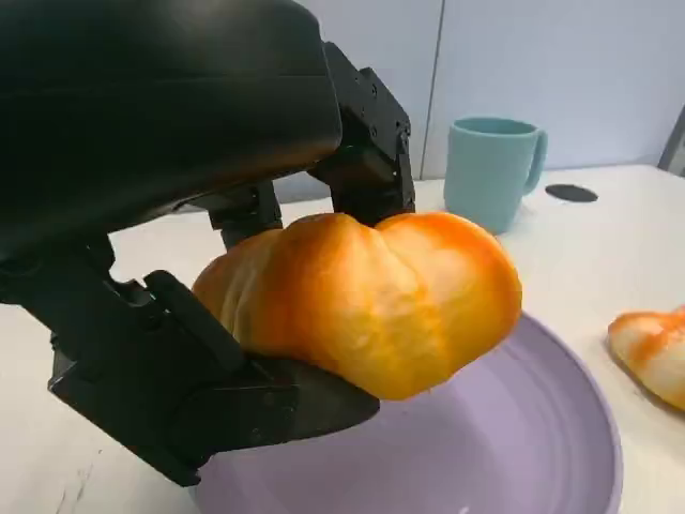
Tell me the depth offset from the spot at (69,483) to the spot at (512,57). Answer in a sentence. -> The spot at (512,57) is farther from the camera than the spot at (69,483) by 32.3 cm.
Tell me the depth offset from the spot at (203,253) to the spot at (639,192). Answer in a sentence. -> The spot at (639,192) is farther from the camera than the spot at (203,253) by 19.4 cm.
Tell me the depth offset from the spot at (539,337) to the spot at (201,262). Answer in a sentence. -> The spot at (201,262) is farther from the camera than the spot at (539,337) by 13.0 cm.
How far into the scene is the spot at (633,397), counting from the camera? Answer in a sentence. -> The spot at (633,397) is at a depth of 25.3 cm.
